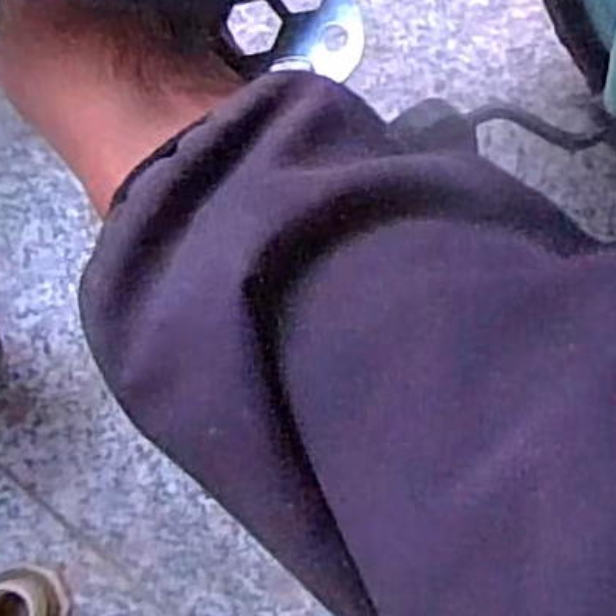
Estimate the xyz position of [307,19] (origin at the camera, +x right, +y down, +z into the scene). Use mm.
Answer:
(0, -87, 275)

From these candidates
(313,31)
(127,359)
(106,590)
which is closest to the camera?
(127,359)

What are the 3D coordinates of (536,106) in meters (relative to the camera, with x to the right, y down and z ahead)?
(0.135, -0.119, 0.532)

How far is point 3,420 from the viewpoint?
506mm

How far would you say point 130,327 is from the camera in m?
0.213

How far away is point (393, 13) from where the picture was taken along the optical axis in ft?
1.805

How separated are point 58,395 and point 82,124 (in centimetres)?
29.0

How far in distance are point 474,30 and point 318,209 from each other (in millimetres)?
381

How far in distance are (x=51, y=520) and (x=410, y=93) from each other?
1.034ft

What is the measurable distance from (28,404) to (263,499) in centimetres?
33.2

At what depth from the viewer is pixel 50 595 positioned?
19.13 inches

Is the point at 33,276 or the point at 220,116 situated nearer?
the point at 220,116

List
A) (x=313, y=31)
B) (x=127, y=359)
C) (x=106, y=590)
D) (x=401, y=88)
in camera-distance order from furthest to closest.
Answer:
(x=401, y=88), (x=106, y=590), (x=313, y=31), (x=127, y=359)

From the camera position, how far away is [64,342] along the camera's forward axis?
1.684 ft

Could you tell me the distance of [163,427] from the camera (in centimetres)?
21.4

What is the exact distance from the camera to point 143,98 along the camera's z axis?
0.815ft

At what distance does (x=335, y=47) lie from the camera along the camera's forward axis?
0.273 meters

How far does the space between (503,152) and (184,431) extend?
14.62 inches

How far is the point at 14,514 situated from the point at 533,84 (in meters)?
0.380

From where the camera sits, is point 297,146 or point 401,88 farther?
point 401,88

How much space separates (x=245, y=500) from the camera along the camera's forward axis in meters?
0.209

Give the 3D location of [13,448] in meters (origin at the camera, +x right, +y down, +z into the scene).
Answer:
(-0.159, 0.076, 0.503)
